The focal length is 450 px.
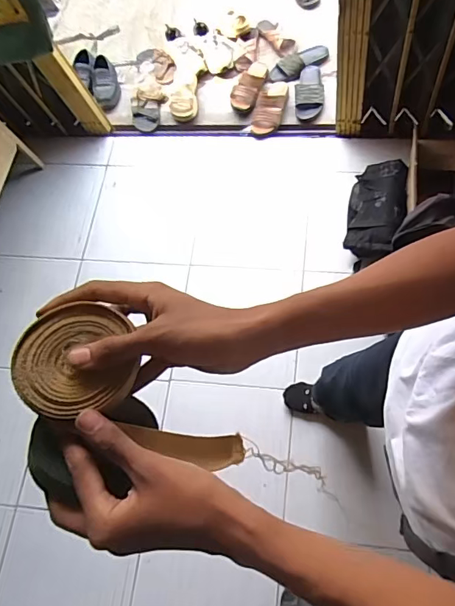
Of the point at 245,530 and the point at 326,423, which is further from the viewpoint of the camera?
the point at 326,423

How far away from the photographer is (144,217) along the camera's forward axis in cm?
162.4

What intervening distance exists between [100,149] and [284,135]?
68.8cm

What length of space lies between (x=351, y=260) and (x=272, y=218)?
0.32m

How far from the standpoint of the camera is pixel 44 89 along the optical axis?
1525 millimetres

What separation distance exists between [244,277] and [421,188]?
2.137 ft

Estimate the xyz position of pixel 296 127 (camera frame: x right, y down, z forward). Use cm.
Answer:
(26.7, -66.8, 163.1)

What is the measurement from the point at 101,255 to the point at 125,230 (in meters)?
0.12

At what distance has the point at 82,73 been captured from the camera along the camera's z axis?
177.9cm

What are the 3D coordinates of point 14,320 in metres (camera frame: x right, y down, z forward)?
(-0.695, 0.051, 1.610)

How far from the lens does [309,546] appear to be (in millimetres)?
297

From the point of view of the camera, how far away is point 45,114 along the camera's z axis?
66.13 inches

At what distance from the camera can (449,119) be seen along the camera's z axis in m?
1.48

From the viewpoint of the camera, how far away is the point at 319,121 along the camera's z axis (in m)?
1.64

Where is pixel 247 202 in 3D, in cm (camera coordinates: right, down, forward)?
(7.9, -36.4, 157.7)

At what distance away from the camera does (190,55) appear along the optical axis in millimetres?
1739

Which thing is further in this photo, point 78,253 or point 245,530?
point 78,253

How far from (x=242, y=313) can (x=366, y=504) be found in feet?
3.89

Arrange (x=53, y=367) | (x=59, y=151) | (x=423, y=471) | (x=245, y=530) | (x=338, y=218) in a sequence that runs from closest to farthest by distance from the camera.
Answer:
(x=245, y=530) → (x=53, y=367) → (x=423, y=471) → (x=338, y=218) → (x=59, y=151)

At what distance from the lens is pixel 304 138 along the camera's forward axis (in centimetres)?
160.3

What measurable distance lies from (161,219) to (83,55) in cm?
82.2

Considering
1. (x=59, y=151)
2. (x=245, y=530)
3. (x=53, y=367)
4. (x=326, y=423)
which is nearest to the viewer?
(x=245, y=530)
